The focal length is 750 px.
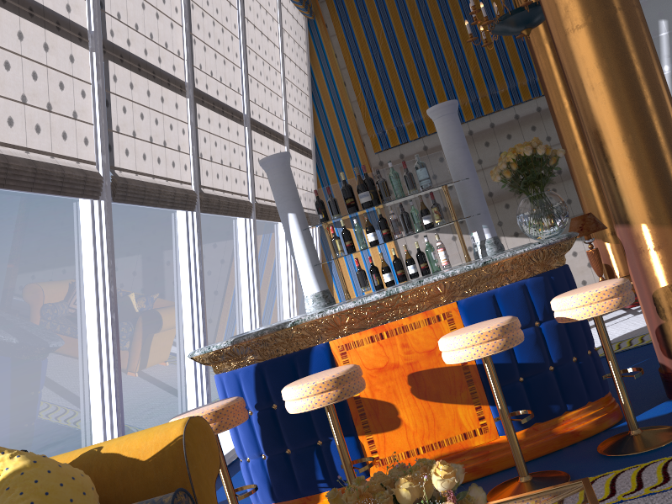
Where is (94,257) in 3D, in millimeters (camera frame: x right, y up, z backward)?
(-1544, -33, -4833)

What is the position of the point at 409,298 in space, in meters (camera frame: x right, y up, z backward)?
(0.38, -0.24, -3.84)

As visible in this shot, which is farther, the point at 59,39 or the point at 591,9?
the point at 59,39

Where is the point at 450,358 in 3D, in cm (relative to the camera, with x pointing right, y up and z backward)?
(52, -48, -336)

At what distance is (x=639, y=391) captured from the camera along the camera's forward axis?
178 inches

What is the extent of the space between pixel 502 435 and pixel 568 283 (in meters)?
0.91

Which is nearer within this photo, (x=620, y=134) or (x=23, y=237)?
(x=620, y=134)

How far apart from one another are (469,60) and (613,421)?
713cm

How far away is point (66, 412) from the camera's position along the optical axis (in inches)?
942

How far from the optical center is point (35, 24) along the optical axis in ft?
14.0

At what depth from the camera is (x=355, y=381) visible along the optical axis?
134 inches

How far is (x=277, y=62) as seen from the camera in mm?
9131

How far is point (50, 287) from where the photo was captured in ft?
80.2

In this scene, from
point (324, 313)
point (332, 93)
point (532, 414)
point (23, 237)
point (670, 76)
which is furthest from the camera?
point (23, 237)

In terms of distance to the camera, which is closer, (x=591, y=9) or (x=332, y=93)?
(x=591, y=9)

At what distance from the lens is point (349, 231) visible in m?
5.15

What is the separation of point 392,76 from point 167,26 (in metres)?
4.90

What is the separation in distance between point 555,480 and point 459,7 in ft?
26.7

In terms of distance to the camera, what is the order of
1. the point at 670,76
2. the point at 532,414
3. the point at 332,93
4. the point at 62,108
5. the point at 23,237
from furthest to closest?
the point at 23,237 → the point at 332,93 → the point at 670,76 → the point at 62,108 → the point at 532,414

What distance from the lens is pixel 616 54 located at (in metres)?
3.92

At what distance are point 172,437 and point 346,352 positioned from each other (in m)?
1.31

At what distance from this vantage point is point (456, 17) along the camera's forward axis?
10189 mm

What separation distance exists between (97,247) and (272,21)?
16.7 feet
